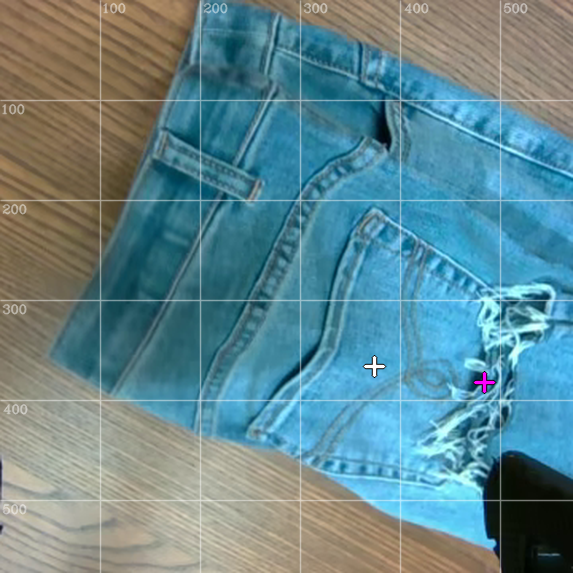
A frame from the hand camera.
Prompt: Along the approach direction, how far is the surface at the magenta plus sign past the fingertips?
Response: ~17.1 cm.

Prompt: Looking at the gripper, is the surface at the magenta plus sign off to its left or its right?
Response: Right.

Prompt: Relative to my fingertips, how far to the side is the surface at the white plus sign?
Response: Right 7.1 cm.

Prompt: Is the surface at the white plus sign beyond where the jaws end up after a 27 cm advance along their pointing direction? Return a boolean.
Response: False

